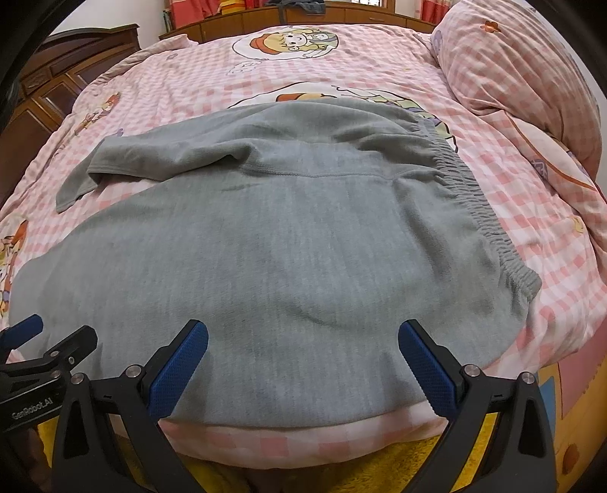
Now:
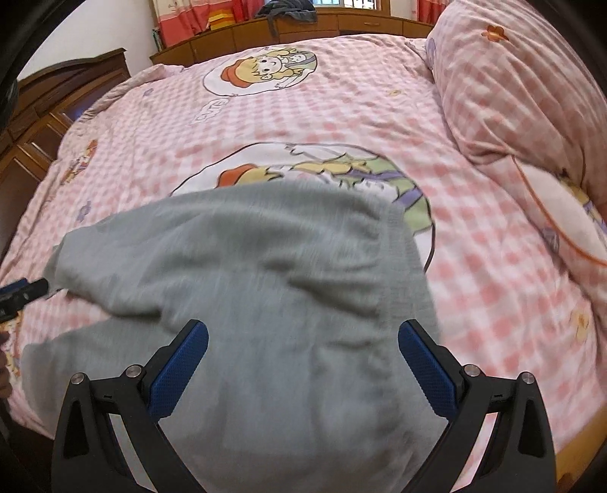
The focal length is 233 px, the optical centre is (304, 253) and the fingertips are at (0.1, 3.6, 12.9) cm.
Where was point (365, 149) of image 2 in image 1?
[394, 94]
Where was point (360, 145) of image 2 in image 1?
[390, 91]
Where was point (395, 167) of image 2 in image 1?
[418, 106]
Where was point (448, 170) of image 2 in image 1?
[457, 113]
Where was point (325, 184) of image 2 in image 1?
[373, 103]
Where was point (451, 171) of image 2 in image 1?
[459, 114]
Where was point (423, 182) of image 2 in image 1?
[440, 116]
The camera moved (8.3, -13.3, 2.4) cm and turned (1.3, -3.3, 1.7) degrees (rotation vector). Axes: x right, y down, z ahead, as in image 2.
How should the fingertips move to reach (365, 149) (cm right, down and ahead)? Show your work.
In image 1: (394, 94)
Lens distortion: too large to triangulate
Estimated depth ≈ 29.1 cm
Right of the camera ≈ 8.4 cm
Down from the camera ≈ -14.3 cm
From the fingertips = (right, down, depth) − fingertips = (8.4, -14.3, 29.1) − (0.1, 3.6, 12.9) = (8.3, -17.9, 16.2) cm
Between the fingers? no
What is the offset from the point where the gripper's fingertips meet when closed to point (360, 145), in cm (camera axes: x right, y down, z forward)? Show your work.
In image 1: (390, 91)
Lens distortion: too large to triangulate
Estimated depth ≈ 29.8 cm
Right of the camera ≈ 7.9 cm
Down from the camera ≈ -15.2 cm
From the fingertips = (right, down, depth) − fingertips = (7.9, -15.2, 29.8) − (0.1, 3.6, 12.9) = (7.8, -18.8, 16.9) cm
Between the fingers? no
